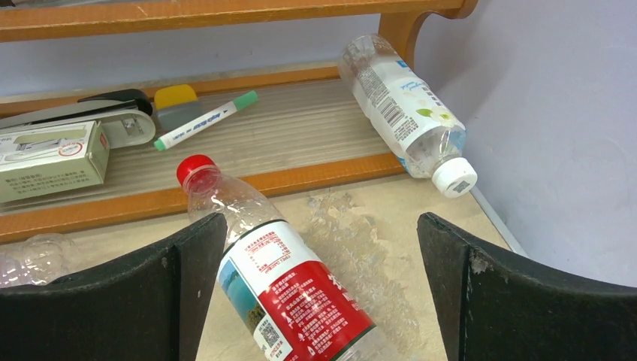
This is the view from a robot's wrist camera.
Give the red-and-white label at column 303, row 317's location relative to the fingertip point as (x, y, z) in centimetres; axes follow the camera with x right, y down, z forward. -1.0, 5.6, 2.6
